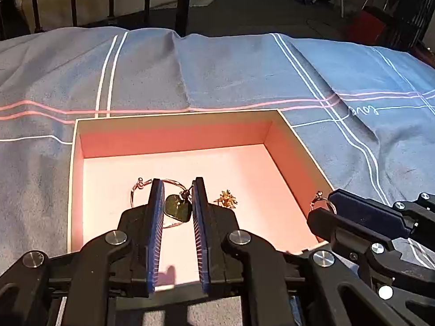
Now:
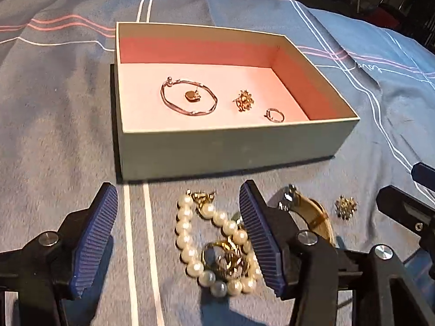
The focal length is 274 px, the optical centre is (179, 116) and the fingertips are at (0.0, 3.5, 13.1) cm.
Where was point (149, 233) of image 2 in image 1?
out of view
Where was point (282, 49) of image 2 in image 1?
[275, 124]
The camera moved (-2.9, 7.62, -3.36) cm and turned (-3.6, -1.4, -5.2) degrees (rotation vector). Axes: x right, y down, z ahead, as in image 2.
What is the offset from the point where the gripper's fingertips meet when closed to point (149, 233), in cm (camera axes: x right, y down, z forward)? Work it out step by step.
In image 1: out of view, so can't triangulate
Depth by eye ≈ 15.8 cm
Right of the camera ≈ -1.9 cm
Down from the camera ≈ 7.2 cm
From the fingertips = (right, down, depth) - fingertips = (-1.9, 7.2, 15.8) - (0.0, 3.5, 13.1) = (-1.9, 3.7, 2.7) cm
Between the fingers? no
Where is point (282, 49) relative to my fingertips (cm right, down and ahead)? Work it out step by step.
In image 1: (275, 124)
Lens distortion: too large to triangulate
Depth by eye ≈ 30.7 cm
Right of the camera ≈ 12.5 cm
Down from the camera ≈ -8.1 cm
From the fingertips = (right, down, depth) - fingertips = (12.5, -8.1, 30.7) - (0.0, 3.5, 13.1) = (12.5, -11.6, 17.6) cm
Between the fingers? no
